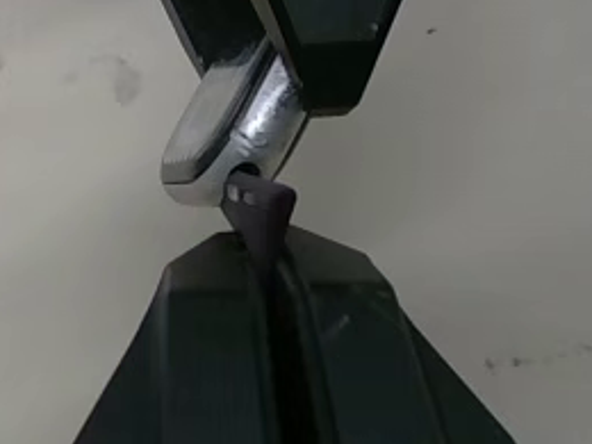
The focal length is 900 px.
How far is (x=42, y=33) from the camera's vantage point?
270 millimetres

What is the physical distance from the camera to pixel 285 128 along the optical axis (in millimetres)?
111

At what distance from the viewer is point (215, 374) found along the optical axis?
2.71 inches

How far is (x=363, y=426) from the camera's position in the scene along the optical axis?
0.220 ft

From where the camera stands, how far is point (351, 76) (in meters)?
0.10

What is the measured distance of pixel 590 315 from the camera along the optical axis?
16.9cm
